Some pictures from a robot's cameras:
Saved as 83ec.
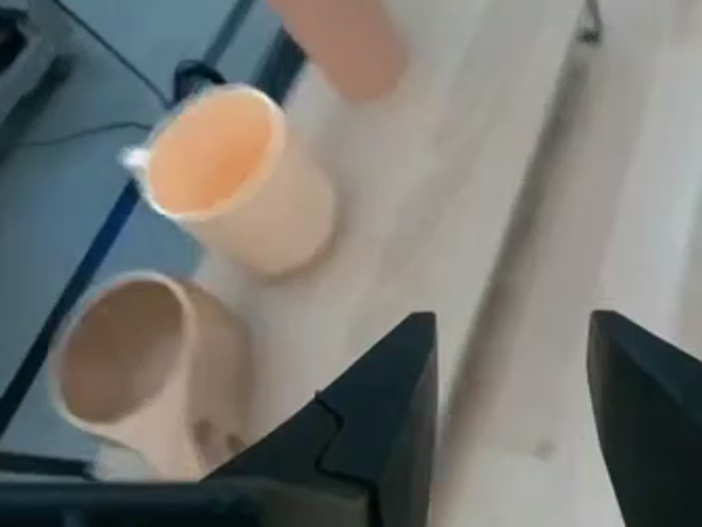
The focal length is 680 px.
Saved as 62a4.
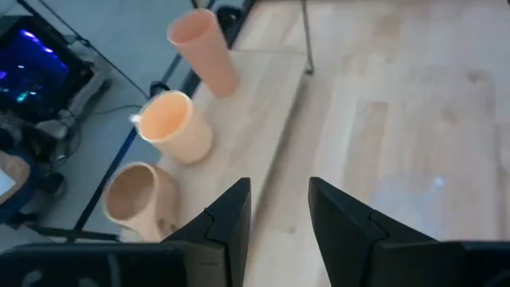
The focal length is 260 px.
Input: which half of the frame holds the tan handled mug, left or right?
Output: Left
